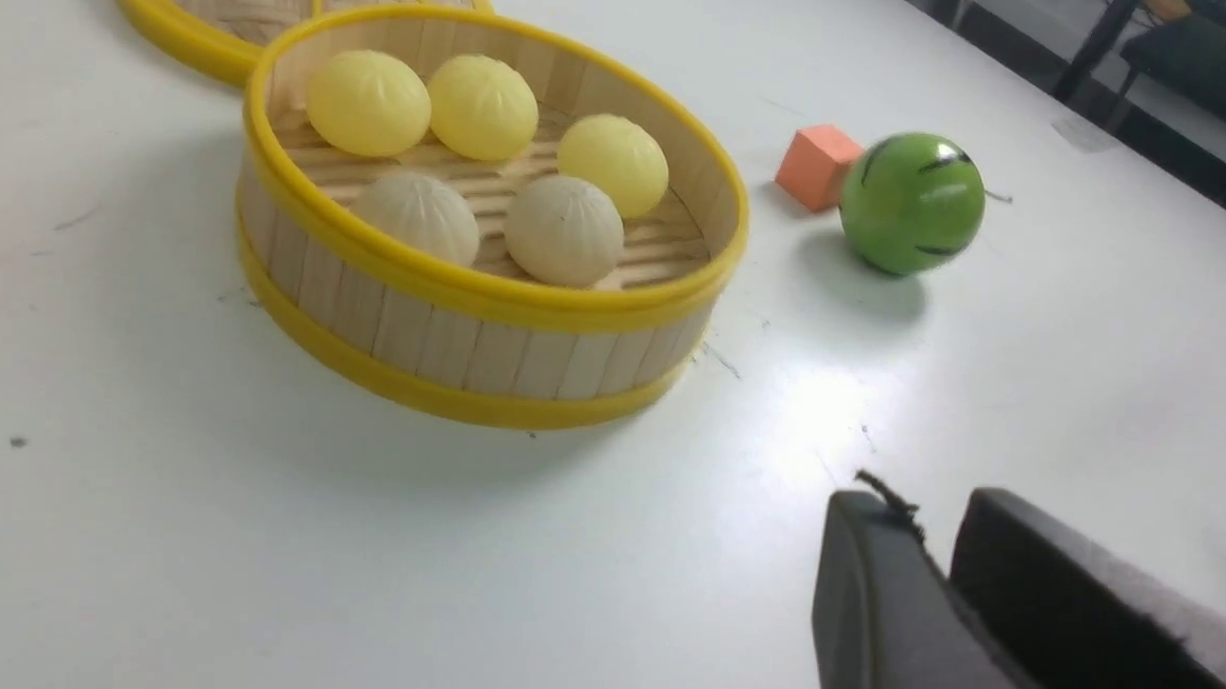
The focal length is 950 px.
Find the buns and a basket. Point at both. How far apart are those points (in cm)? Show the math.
Buns: at (483, 109), depth ≈ 44.6 cm
Basket: at (467, 352), depth ≈ 35.4 cm
Difference in the image plane ≈ 11.1 cm
Depth difference = 44.6 − 35.4 = 9.2 cm
Distance = √(difference in the image plane² + depth difference²) = √(11.1² + 9.2²) = 14.4 cm
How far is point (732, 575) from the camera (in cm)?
36.0
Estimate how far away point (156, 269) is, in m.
0.384
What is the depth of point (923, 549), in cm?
10.1
